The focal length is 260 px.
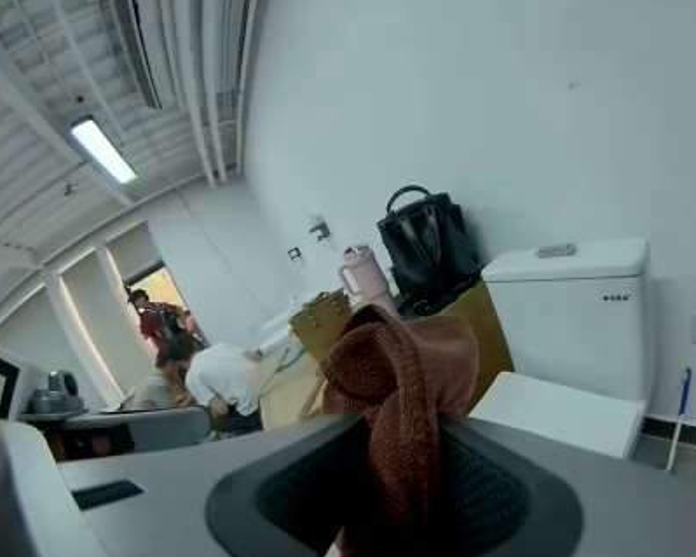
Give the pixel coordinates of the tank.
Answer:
[576, 316]

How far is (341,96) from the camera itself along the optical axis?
1.071 m

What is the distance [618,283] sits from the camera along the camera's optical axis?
0.301 m

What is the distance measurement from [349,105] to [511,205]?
2.730 ft

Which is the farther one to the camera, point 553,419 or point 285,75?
point 285,75

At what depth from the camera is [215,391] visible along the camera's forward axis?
1119 millimetres

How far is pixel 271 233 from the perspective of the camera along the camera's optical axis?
378.8cm

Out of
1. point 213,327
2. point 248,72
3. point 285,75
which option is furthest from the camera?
point 213,327

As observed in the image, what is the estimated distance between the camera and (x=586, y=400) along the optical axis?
1.246ft

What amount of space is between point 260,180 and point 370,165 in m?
2.253

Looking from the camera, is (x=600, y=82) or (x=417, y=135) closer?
(x=600, y=82)

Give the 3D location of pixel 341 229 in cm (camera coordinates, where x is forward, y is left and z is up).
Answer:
(171.5, 5.0, 31.7)

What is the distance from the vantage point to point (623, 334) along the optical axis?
0.315 meters

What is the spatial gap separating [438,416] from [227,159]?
394.1cm

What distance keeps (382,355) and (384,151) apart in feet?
3.488

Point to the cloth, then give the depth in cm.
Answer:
(402, 454), 7.9 cm

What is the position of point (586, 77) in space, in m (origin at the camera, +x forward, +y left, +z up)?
(0.320, -0.465, 0.422)

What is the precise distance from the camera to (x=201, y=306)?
139.22 inches

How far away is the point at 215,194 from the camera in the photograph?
3.617m
